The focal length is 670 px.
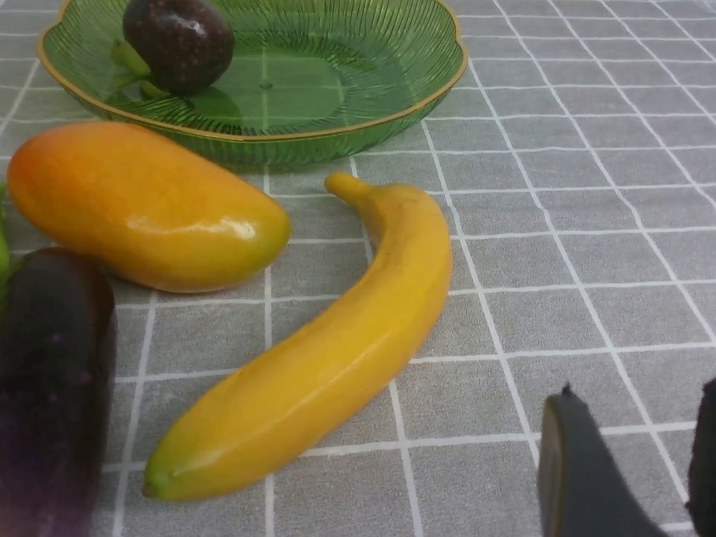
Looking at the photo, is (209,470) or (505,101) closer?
(209,470)

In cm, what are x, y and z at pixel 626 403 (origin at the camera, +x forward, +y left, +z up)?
(26.2, -10.5, -5.3)

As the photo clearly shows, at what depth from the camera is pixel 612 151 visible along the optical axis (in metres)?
0.401

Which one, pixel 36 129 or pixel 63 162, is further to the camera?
pixel 36 129

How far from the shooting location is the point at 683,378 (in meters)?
0.272

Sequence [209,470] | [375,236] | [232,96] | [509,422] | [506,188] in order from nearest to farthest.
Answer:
1. [209,470]
2. [509,422]
3. [375,236]
4. [506,188]
5. [232,96]

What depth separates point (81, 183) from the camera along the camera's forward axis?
272 mm

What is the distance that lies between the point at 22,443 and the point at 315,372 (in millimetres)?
87

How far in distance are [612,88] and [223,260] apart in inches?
12.58

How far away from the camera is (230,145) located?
336mm

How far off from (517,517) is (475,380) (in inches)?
2.31

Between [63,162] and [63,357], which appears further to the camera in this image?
[63,162]

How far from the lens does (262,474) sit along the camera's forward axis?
217 mm

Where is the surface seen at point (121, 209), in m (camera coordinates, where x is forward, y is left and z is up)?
(0.267, 0.092, 0.023)

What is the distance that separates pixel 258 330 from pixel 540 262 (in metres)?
0.138

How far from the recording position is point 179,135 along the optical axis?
326 mm

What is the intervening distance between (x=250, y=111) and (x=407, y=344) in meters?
0.237

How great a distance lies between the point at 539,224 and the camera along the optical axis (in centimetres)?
34.5

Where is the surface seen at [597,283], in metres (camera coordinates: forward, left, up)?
(0.313, -0.112, -0.007)

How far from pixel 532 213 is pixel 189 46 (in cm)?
21.4

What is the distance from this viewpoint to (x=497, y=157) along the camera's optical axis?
0.393 m

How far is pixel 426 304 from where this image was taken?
25.0cm

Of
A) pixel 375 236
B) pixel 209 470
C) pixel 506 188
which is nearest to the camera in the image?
pixel 209 470
